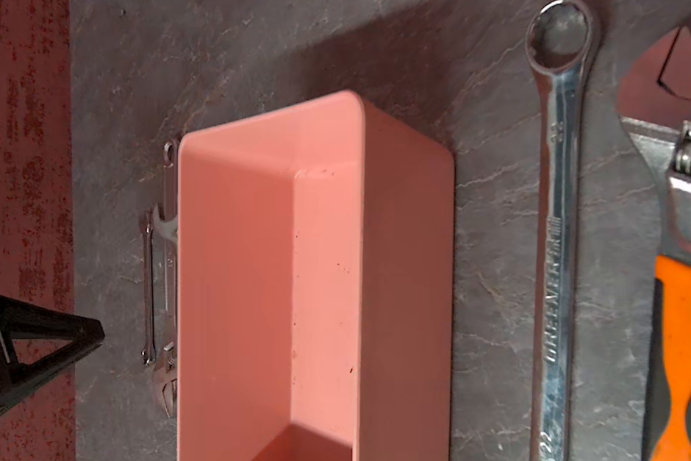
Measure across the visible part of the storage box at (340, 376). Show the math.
Physical size ~ 17.1 cm
Endpoints: (177, 376), (451, 377)
Size in pixels = sqrt((451 - 177)**2 + (377 - 376)**2) = 274 px
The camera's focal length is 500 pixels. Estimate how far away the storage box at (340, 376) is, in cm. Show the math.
Depth = focal length * physical size / size in pixels = 500 * 17.1 / 274 = 31.2 cm
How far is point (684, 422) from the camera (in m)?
0.20
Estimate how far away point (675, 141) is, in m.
0.20
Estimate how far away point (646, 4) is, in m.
0.22
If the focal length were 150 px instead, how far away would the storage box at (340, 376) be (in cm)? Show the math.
Depth = focal length * physical size / size in pixels = 150 * 17.1 / 274 = 9.4 cm
